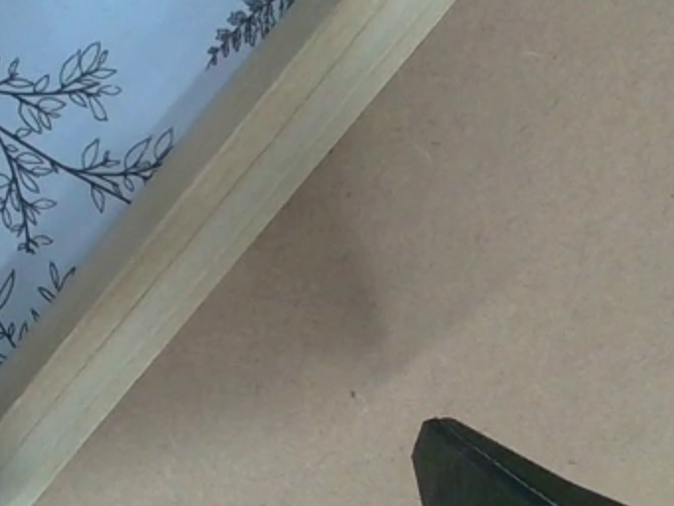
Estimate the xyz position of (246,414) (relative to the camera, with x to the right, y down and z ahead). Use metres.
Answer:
(-0.018, 0.031, 0.162)

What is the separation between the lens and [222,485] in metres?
0.165

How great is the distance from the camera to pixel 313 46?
134 mm

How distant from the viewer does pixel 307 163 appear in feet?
0.462

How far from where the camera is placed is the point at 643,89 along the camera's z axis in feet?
0.587

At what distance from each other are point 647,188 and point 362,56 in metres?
0.077

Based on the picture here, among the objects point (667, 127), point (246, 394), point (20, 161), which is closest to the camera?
point (20, 161)

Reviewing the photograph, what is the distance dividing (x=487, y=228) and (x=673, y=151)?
0.043 meters

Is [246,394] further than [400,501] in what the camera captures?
No

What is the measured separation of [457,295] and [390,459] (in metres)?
0.037

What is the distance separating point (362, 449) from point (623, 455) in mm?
68

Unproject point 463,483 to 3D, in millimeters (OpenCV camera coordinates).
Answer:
(18, 34, 129)

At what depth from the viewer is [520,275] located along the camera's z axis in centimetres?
18.0

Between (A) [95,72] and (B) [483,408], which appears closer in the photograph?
(A) [95,72]

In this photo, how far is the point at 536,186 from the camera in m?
0.175

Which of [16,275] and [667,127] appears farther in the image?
[667,127]

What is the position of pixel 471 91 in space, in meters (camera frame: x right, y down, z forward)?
(0.023, -0.029, 0.163)

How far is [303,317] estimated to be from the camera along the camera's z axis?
162 millimetres

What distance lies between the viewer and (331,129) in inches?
5.53

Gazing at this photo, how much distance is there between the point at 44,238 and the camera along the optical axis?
138mm

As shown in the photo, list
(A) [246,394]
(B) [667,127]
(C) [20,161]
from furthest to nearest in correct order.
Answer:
(B) [667,127]
(A) [246,394]
(C) [20,161]

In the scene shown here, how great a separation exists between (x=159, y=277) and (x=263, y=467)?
5.1cm
